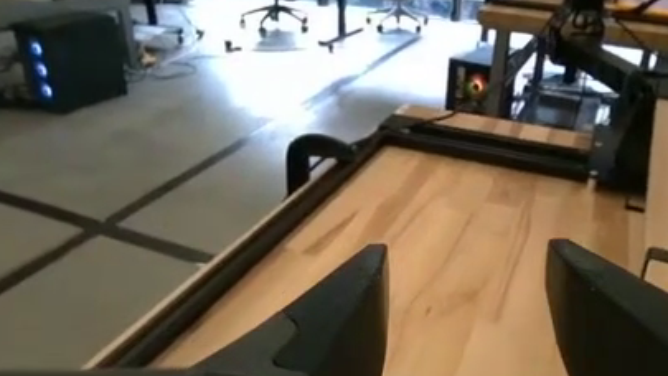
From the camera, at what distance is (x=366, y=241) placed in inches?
23.69

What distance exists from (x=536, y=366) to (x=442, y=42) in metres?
4.272

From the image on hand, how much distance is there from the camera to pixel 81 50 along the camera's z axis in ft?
9.897

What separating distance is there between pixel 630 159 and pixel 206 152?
2.218 meters

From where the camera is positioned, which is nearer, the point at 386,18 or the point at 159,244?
the point at 159,244

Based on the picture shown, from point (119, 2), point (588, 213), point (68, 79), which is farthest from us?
point (119, 2)

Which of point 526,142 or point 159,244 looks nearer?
point 526,142

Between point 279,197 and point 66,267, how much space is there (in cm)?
77.4

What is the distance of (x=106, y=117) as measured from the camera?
3.034 metres

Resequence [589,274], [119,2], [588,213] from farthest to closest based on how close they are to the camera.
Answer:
[119,2], [588,213], [589,274]

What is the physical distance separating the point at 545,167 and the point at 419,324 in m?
0.370

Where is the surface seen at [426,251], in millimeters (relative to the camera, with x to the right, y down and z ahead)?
(102, 69, 579)

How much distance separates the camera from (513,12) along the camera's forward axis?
1.853 m

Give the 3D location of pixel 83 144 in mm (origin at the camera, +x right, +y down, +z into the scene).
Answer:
(-1177, -212, 2747)

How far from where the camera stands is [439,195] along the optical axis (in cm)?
69.0

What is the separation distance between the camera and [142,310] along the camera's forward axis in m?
1.708

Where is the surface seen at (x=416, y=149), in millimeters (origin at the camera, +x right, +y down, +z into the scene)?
(128, -60, 812)

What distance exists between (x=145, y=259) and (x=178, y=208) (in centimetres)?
32.7

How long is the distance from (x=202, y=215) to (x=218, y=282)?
1677 mm

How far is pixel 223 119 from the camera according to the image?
2.995 m

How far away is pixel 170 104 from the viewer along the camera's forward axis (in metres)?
3.200

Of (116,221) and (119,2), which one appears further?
(119,2)

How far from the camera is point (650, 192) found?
384mm
